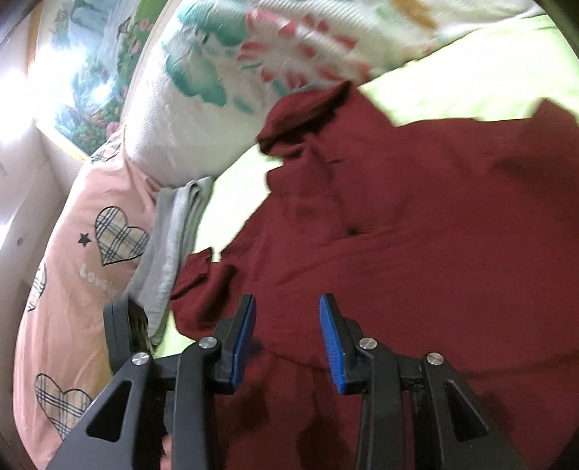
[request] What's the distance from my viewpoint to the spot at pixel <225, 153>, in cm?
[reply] 53.1
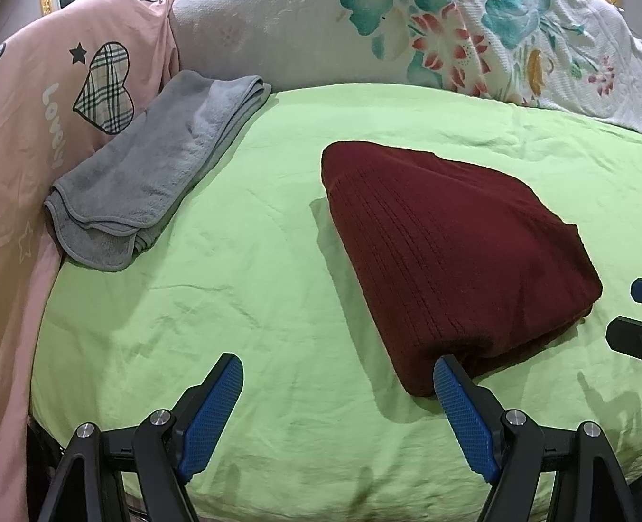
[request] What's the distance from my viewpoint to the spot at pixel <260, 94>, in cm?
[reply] 54.0
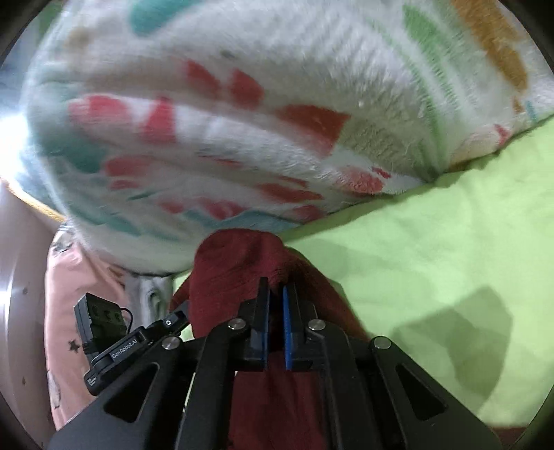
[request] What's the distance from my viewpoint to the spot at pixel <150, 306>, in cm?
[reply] 41.8
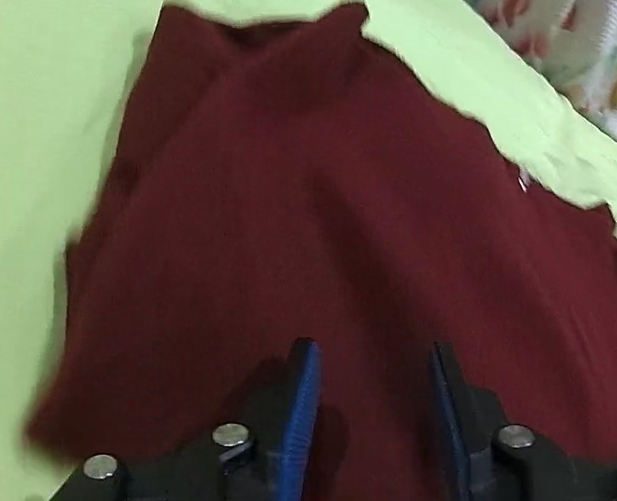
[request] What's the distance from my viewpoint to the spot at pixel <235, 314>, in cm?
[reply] 14.4
